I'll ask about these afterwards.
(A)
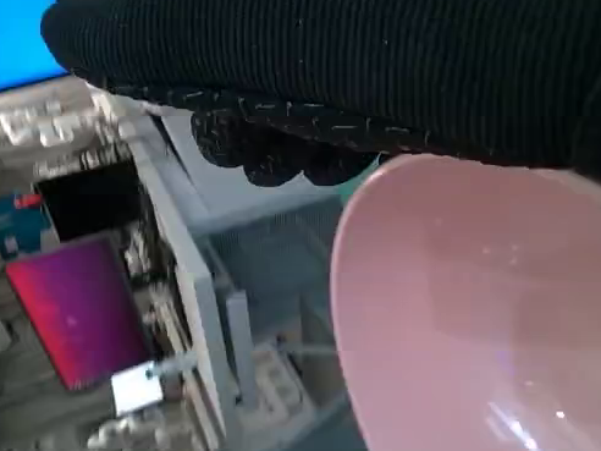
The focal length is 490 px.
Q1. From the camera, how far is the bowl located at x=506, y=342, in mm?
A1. 197 millimeters.

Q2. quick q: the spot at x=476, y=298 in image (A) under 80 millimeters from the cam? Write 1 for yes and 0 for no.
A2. 0

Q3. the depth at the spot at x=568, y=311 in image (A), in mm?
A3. 174 millimeters.

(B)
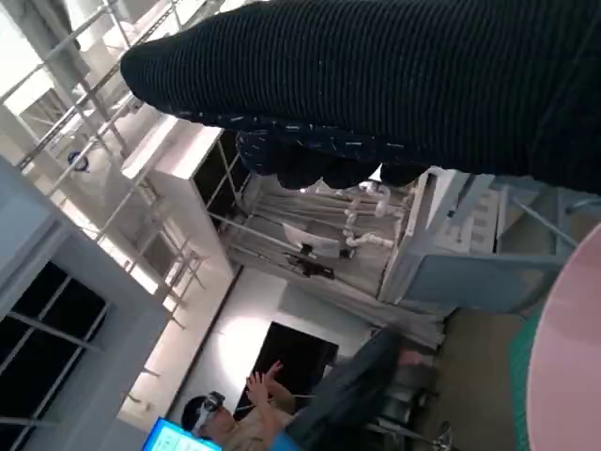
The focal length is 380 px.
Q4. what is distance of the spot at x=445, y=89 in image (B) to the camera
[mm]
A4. 68 millimeters.

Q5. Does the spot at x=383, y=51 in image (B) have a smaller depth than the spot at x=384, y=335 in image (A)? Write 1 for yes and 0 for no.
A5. 1

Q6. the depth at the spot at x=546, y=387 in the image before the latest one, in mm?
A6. 190 millimeters.

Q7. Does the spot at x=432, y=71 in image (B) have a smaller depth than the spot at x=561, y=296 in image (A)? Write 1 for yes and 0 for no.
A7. 1

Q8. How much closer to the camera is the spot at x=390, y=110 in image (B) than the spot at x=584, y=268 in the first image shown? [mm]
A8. 89 millimeters.

